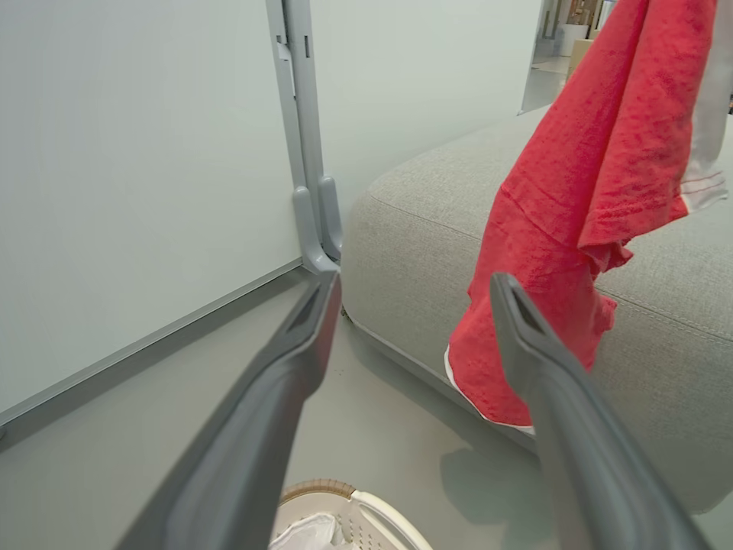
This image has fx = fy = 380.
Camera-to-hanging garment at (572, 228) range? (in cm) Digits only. 18.9
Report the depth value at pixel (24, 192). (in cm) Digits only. 46.3
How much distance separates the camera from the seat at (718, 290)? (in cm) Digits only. 30.4
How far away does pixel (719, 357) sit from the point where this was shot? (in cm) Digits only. 28.5
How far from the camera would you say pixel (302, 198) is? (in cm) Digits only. 75.4
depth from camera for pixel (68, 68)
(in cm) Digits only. 44.2
